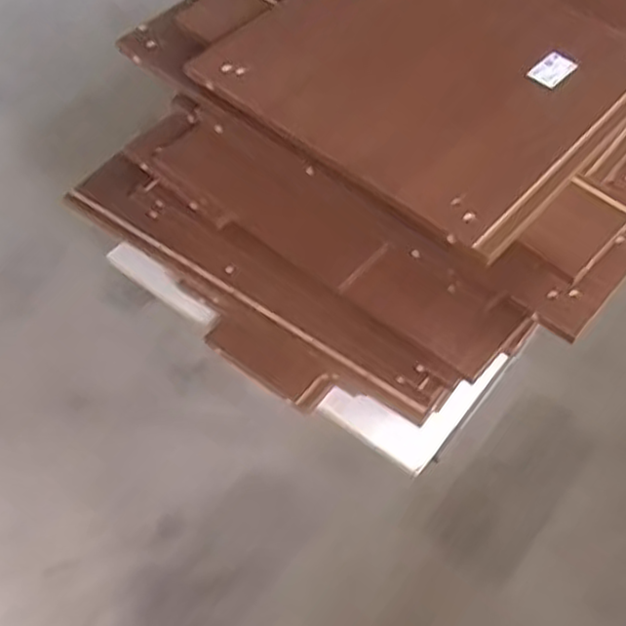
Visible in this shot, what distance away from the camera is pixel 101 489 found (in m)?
1.58

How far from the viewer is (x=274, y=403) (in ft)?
5.15

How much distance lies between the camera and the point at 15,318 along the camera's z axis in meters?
1.83

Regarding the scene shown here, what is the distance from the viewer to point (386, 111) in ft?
3.21

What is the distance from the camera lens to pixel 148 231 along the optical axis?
1173mm

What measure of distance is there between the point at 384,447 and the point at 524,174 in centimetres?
39.9

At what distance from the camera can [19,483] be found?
162.9 centimetres

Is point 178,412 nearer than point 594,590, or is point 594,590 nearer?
point 594,590

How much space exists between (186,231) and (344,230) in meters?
0.27

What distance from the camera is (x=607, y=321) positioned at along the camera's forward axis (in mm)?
1754

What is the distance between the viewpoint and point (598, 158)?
0.93 m

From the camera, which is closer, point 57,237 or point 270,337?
point 270,337

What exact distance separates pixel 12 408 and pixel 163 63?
3.045ft

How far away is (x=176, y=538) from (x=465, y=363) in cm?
82.6

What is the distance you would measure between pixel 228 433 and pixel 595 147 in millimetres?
956

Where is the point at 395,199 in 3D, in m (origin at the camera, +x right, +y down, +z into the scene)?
(0.098, -0.135, 0.887)

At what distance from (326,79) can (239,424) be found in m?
0.80

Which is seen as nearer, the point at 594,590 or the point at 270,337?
the point at 270,337

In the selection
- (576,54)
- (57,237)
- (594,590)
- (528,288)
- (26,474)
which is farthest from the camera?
(57,237)

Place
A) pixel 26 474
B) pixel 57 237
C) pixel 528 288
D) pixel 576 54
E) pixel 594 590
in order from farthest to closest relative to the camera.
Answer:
pixel 57 237 > pixel 26 474 > pixel 594 590 > pixel 576 54 > pixel 528 288

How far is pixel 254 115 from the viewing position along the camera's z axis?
979 mm

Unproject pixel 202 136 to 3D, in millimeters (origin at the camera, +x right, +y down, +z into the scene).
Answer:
(-159, -256, 1097)

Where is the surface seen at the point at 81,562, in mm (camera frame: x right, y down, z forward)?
(-457, 493, 1506)
